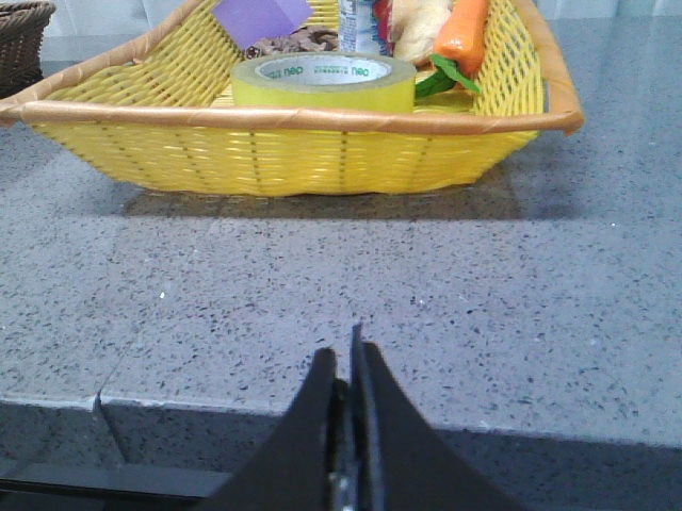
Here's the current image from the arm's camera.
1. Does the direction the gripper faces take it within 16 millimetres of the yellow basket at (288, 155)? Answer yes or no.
no
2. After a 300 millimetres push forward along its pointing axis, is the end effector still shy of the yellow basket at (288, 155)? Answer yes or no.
no
